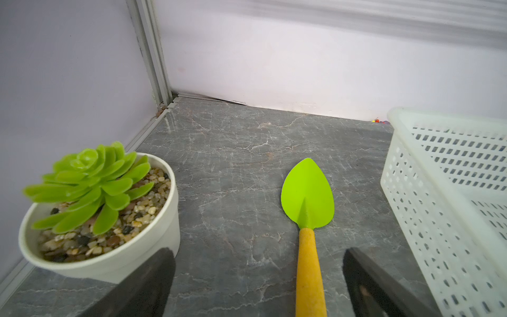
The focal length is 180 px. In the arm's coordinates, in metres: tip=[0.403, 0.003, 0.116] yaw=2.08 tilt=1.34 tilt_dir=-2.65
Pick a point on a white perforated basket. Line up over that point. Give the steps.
White perforated basket: pixel (444, 183)
Where the gripper would land: (245, 307)
Error right in the picture ≈ 0.157 m
Error up in the picture ≈ 0.057 m
Picture right, in the arm's axes = (cos(yaw), sin(yaw)) = (cos(2.08), sin(2.08)) = (-0.487, 0.873)
Picture up, in the arm's axes = (-sin(yaw), cos(yaw)) = (-0.873, -0.487)
Move = error right * picture right + error up * picture up = 0.157 * (-0.487, 0.873) + 0.057 * (-0.873, -0.487) = (-0.126, 0.109) m
Goal = tip + move = (0.403, 0.003) + (-0.126, 0.109) = (0.277, 0.112) m
Length of the move = sqrt((-0.126)^2 + 0.109^2) = 0.167 m
Lined up before the move (within 0.02 m)? 0.167 >= 0.02, so no
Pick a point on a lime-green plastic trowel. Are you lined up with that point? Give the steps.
Lime-green plastic trowel: pixel (307, 194)
Where the gripper would land: (245, 307)
Error right in the picture ≈ 0.081 m
Error up in the picture ≈ 0.117 m
Picture right, in the arm's axes = (cos(yaw), sin(yaw)) = (cos(2.08), sin(2.08)) = (-0.487, 0.873)
Picture up, in the arm's axes = (-sin(yaw), cos(yaw)) = (-0.873, -0.487)
Move = error right * picture right + error up * picture up = 0.081 * (-0.487, 0.873) + 0.117 * (-0.873, -0.487) = (-0.142, 0.014) m
Goal = tip + move = (0.403, 0.003) + (-0.142, 0.014) = (0.261, 0.017) m
Length of the move = sqrt((-0.142)^2 + 0.014^2) = 0.143 m
Lined up (within 0.02 m)? 0.143 >= 0.02, so no
